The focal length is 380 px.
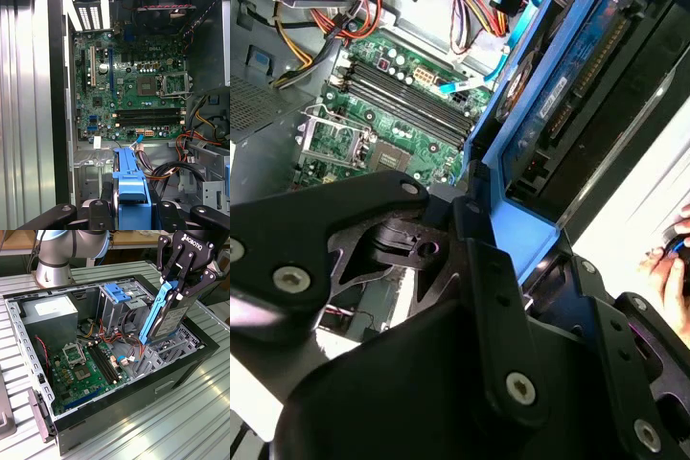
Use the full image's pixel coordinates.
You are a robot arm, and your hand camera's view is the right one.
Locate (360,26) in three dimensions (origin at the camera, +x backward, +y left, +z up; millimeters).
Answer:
(-370, 96, 197)

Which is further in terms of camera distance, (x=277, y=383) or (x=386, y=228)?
(x=386, y=228)

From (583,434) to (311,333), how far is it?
54mm

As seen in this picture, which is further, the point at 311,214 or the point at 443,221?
the point at 443,221

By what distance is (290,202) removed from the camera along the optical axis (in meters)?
0.085

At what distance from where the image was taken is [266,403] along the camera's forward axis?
0.210ft

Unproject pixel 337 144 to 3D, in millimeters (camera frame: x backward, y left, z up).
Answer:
(-431, 136, 96)

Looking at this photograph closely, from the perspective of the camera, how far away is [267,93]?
376mm

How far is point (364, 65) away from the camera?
38.1 centimetres

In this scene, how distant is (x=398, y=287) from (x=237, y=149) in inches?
9.48

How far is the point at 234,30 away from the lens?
0.390 m

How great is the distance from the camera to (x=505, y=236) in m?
0.137

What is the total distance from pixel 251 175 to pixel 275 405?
1.074 feet

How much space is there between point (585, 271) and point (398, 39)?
34.0cm

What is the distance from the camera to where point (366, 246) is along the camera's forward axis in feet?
0.346

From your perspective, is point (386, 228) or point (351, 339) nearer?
point (386, 228)

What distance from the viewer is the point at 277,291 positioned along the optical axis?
0.066 metres
